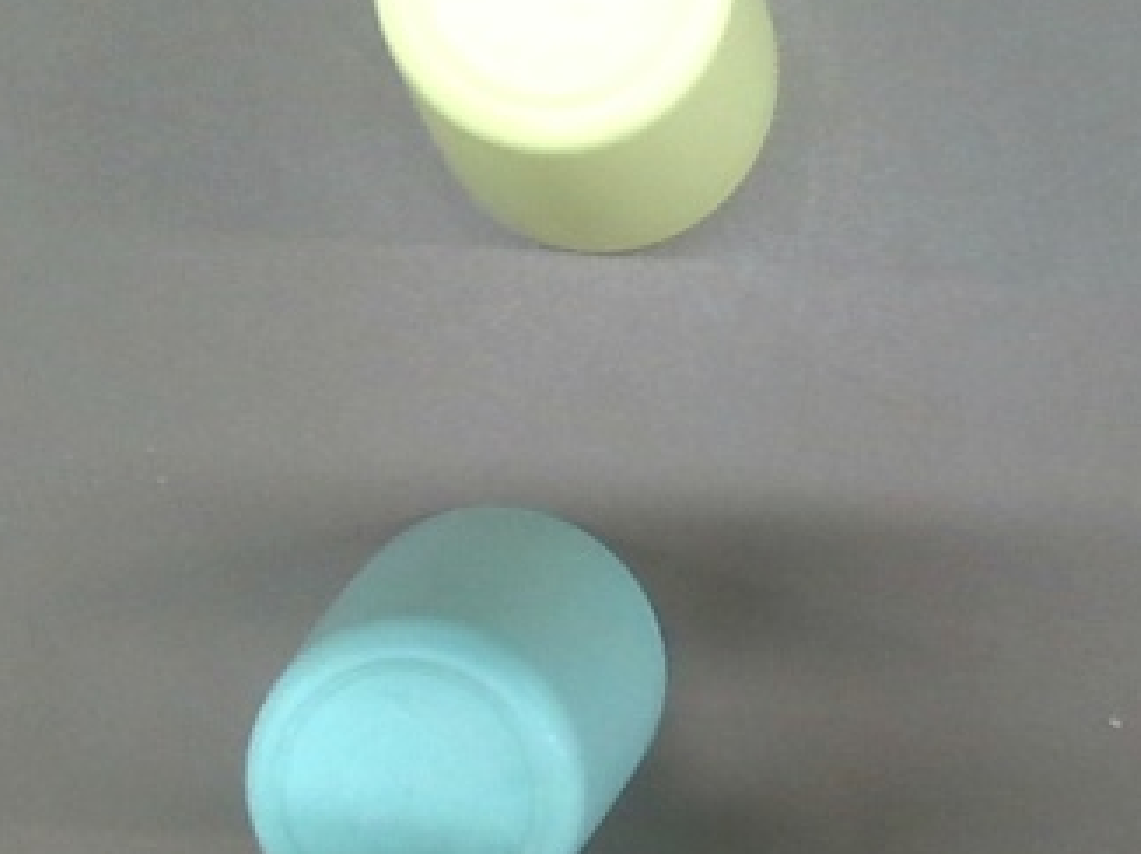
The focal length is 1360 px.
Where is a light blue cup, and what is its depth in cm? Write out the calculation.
Pixel: (463, 715)
Endpoints: (317, 630), (597, 823)
Size in the image = √((597 − 317)² + (823 − 630)²) = 340 px
True size ≈ 5.7 cm
Distance = focal length × true size / size in the image = 1360 × 5.7 / 340 = 22.8 cm
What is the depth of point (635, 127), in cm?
21.3
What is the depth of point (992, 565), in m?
0.296
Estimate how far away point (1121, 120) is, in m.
0.286
